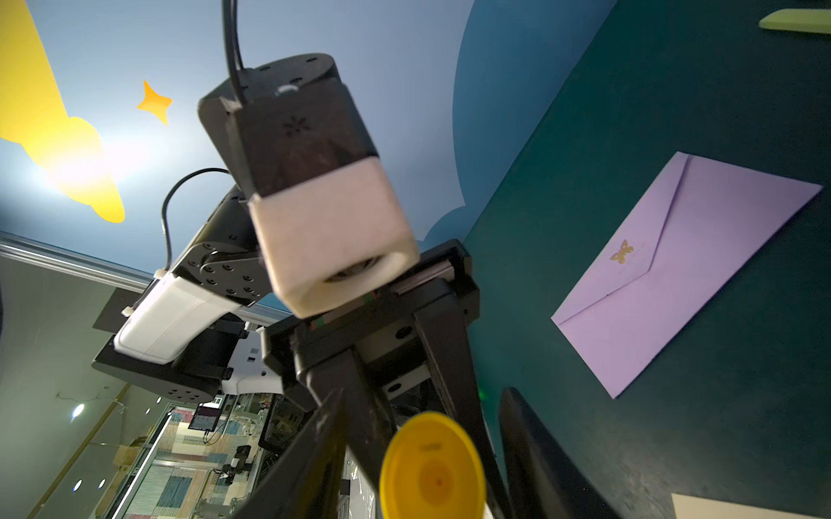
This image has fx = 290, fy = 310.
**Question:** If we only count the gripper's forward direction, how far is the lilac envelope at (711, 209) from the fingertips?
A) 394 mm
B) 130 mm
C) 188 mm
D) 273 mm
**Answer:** C) 188 mm

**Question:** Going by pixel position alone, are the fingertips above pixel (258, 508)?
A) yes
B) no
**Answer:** A) yes

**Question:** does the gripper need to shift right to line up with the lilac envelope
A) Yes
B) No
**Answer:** A) Yes

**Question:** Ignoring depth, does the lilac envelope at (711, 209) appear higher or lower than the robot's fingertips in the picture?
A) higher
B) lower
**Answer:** A) higher

